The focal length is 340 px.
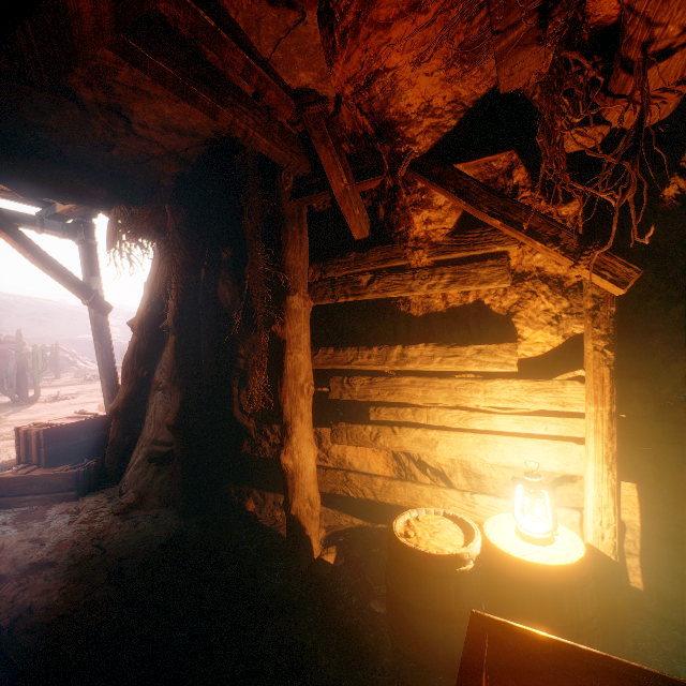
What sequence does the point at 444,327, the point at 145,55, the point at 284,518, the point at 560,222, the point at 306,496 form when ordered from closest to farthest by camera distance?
the point at 145,55 → the point at 560,222 → the point at 444,327 → the point at 306,496 → the point at 284,518

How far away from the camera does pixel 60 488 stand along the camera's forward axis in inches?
197

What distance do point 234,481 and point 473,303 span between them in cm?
404

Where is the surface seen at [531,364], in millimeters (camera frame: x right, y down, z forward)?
(1590, 186, 2898)

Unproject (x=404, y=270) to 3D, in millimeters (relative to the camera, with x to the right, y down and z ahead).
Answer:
(583, -684, 3242)

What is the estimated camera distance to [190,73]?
221 cm

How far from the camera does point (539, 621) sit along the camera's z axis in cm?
196

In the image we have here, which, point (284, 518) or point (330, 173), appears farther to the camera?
point (284, 518)

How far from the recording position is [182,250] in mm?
3965

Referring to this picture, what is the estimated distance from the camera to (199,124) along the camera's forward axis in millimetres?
3090

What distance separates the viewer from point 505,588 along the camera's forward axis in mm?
2086

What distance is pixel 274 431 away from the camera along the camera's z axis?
15.1 feet

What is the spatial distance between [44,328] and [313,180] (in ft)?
290

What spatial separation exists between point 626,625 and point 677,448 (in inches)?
51.1

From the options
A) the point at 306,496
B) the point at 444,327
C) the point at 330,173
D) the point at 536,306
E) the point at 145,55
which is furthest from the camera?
the point at 306,496

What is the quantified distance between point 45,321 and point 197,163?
91.2 meters

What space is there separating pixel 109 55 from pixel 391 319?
300 cm

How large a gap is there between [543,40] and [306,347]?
288cm

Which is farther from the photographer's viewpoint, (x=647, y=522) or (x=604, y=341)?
(x=647, y=522)

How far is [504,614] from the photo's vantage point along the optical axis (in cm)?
207

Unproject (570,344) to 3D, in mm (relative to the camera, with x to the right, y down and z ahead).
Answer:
(1887, 13, 2842)

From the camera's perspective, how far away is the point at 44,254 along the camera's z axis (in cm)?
527
